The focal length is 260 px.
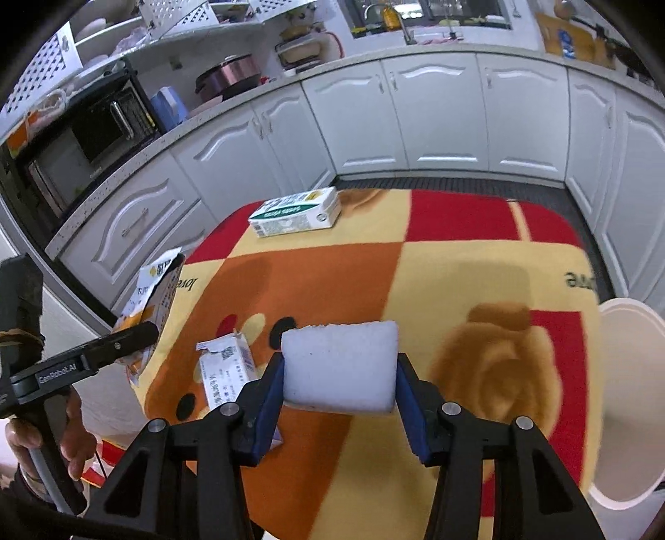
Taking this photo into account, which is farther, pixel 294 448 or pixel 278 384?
pixel 294 448

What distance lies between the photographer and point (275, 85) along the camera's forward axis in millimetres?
852

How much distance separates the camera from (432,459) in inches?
2.47

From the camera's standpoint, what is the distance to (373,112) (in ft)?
3.450

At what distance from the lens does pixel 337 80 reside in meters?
0.954

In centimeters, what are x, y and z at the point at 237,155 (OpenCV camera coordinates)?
(-35.6, -51.7, 80.8)

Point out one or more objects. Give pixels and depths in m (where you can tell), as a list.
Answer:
- table (478, 269): 0.202 m
- flattened paper carton (226, 374): 0.196 m
- white foam block (338, 365): 0.105 m
- white bin (628, 394)
- green-and-white milk carton (297, 212): 0.297 m

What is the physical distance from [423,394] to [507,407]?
3.94 inches

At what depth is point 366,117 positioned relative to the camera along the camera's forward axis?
1.090 metres

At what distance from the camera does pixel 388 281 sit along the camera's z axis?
0.229 m

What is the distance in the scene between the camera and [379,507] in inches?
4.57

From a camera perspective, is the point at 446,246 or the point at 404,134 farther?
the point at 404,134

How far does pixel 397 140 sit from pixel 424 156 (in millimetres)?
168

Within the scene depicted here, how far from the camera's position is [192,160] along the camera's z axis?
2.118 ft

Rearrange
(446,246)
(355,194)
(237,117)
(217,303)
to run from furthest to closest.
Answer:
(237,117) > (355,194) > (217,303) > (446,246)

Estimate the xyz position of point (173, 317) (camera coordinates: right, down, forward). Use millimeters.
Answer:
(-229, 32, 316)

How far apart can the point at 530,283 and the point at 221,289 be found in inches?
13.46

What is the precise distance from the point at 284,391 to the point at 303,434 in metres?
0.079
